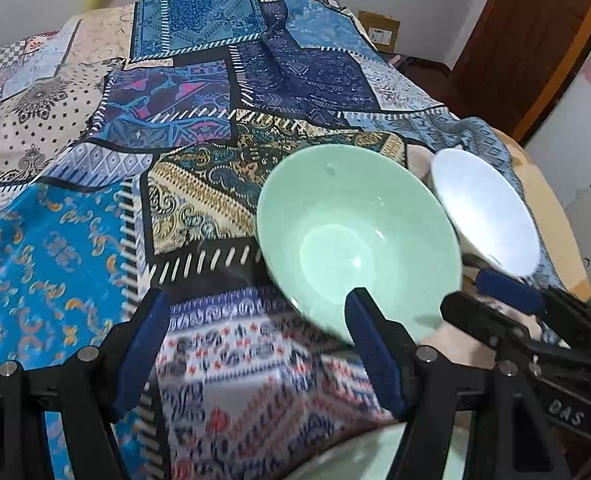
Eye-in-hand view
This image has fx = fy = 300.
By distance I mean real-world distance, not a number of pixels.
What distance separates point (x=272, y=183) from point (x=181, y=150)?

11.9 cm

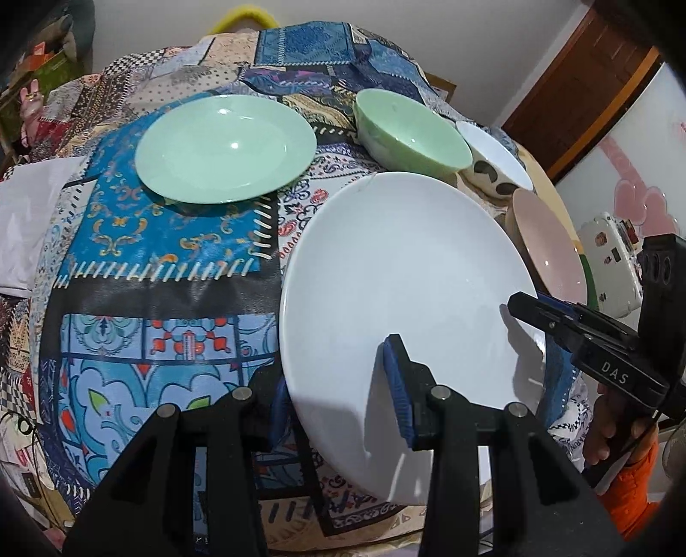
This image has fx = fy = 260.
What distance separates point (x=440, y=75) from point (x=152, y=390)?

209.7 cm

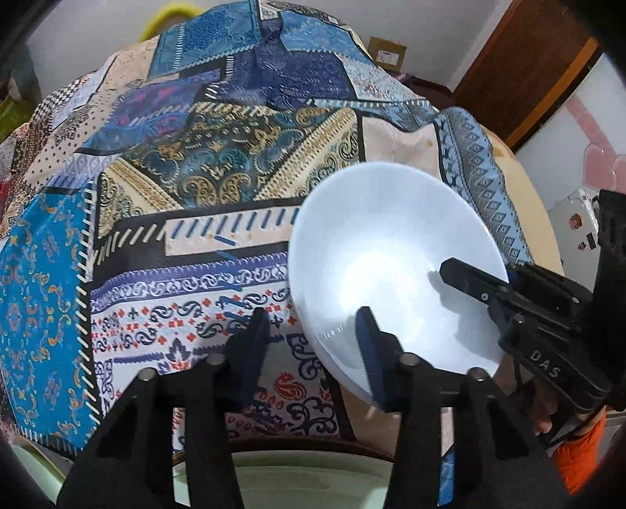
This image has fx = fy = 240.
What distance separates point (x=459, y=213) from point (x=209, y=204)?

17.6 cm

